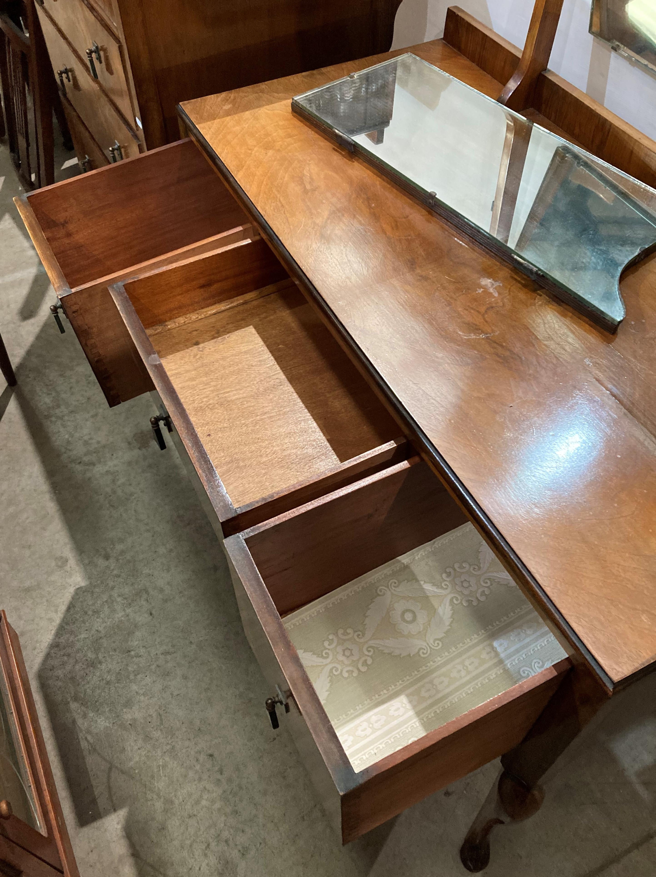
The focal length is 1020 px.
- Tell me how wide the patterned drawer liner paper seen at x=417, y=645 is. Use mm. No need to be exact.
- approximately 287 millimeters
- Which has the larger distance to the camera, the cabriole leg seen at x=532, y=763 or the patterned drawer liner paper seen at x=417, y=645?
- the patterned drawer liner paper
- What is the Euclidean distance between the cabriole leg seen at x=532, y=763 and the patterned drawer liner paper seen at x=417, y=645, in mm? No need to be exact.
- approximately 236 millimeters
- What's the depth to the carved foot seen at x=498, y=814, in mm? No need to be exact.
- approximately 1195 millimeters
